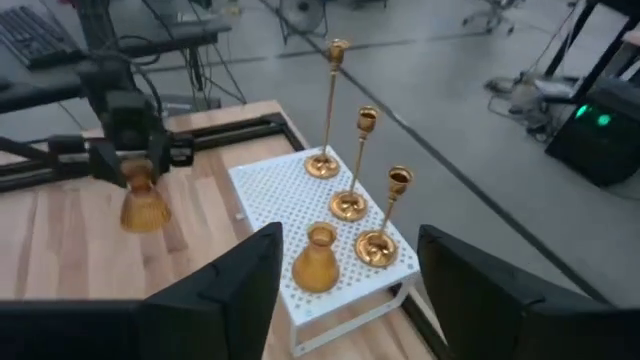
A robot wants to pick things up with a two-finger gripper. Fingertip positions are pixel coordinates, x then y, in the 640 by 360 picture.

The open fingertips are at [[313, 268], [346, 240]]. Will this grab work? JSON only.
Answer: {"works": true}

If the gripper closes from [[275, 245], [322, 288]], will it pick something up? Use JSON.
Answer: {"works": false, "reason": "misses"}

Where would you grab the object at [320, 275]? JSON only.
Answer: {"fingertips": [[297, 248], [340, 256]]}

